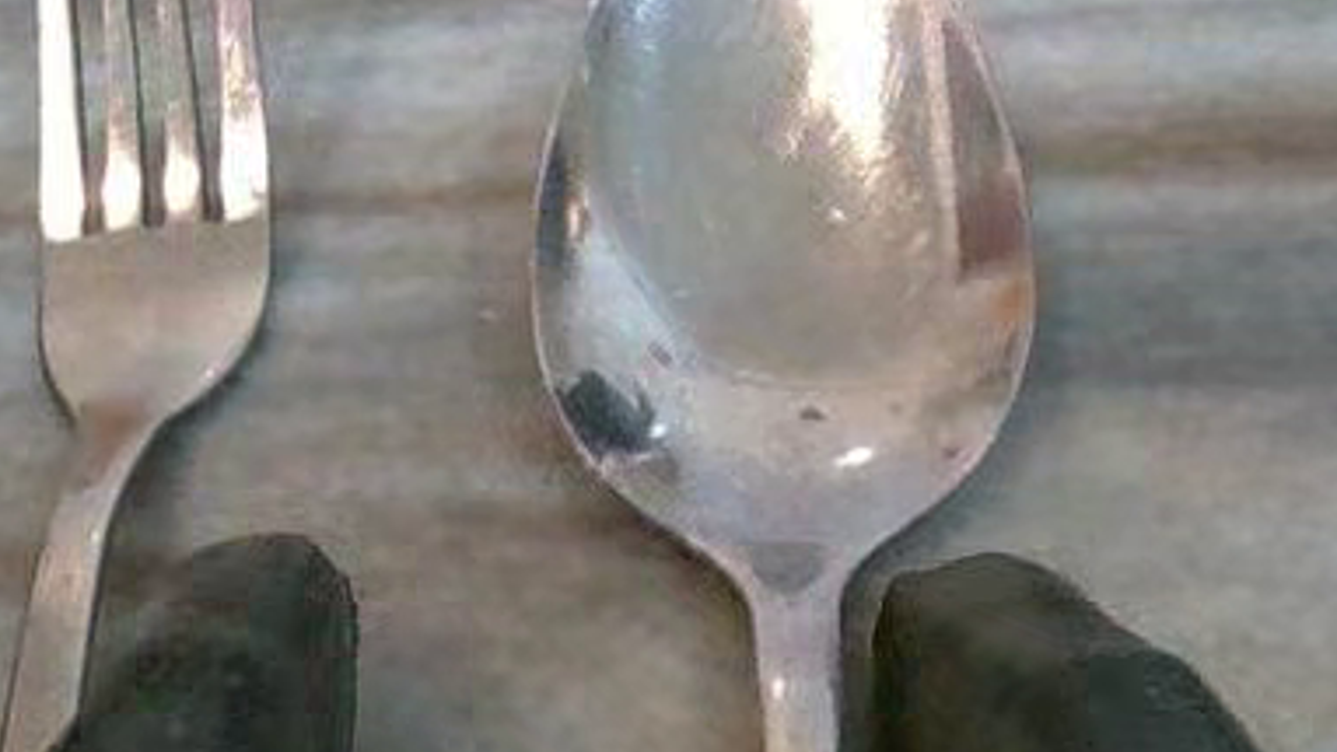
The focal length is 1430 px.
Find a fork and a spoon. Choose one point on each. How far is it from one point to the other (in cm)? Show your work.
Fork: at (159, 264), depth ≈ 12.8 cm
Spoon: at (778, 211), depth ≈ 11.7 cm
Gap in the image plane ≈ 5.3 cm
Depth gap = 12.8 - 11.7 = 1.1 cm
Distance = √(gap in the image plane² + depth gap²) = √(5.3² + 1.1²) = 5.4 cm
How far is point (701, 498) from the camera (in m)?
0.110
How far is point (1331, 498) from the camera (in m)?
0.101
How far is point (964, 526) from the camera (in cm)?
10.6
